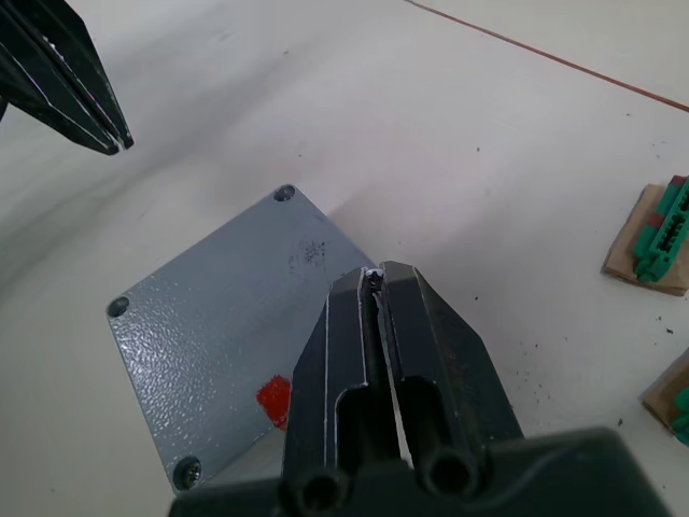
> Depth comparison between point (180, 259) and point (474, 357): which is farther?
point (180, 259)
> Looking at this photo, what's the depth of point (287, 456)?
0.061 metres
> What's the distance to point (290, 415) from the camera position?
0.065 metres
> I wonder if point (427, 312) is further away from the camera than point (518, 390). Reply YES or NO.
NO
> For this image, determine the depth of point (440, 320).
0.073 metres
